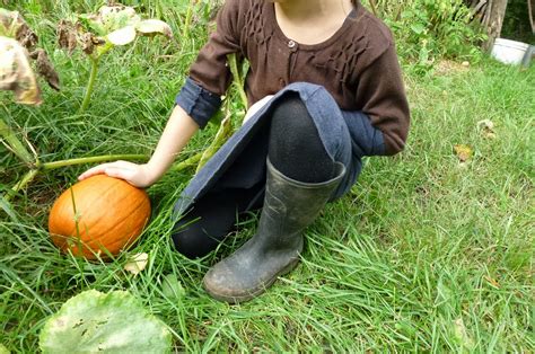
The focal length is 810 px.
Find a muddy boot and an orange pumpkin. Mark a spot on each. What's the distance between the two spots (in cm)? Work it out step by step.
Muddy boot: pixel (271, 238), depth ≈ 121.9 cm
Orange pumpkin: pixel (98, 217), depth ≈ 120.2 cm
Offset across the image ≈ 25.8 cm
Depth offset = 121.9 − 120.2 = 1.7 cm
Total distance = √(offset across the image² + depth offset²) = √(25.8² + 1.7²) = 25.9 cm
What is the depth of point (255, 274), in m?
1.213
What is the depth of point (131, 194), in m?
1.248
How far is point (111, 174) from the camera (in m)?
1.265
